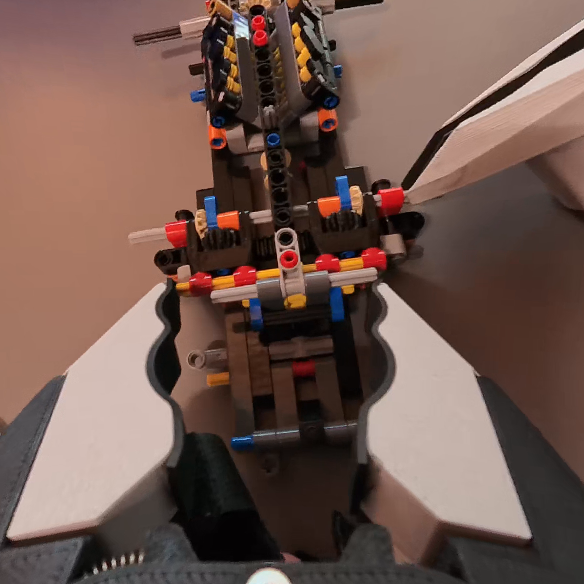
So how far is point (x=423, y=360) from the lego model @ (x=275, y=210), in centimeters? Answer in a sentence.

Measured in 3D, the distance from point (x=423, y=360) to the lego model @ (x=275, y=210) is 7.6 cm.

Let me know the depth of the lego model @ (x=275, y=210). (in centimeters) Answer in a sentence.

From the viewpoint of this photo, the lego model @ (x=275, y=210) is 14.3 cm away.

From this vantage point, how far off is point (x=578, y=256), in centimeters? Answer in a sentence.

In this image, the depth of point (x=578, y=256) is roughly 15.8 cm.

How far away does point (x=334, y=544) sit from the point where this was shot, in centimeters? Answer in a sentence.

In camera coordinates, point (x=334, y=544) has a depth of 13.0 cm.

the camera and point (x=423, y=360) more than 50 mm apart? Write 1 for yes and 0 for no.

1

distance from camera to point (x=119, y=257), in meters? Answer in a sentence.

Seen from the camera, point (x=119, y=257) lies at a depth of 0.179 m.

